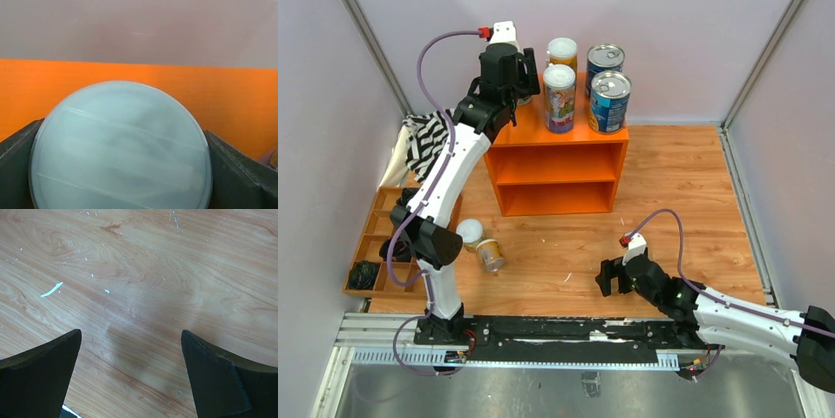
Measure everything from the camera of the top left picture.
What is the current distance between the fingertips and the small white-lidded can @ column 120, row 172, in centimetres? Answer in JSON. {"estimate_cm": 3.7}
